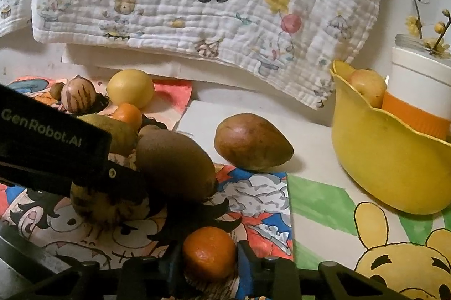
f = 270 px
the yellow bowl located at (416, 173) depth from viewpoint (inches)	6.9
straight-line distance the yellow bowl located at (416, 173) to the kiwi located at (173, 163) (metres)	0.200
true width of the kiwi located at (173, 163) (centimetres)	5.9
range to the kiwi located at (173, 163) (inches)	7.1
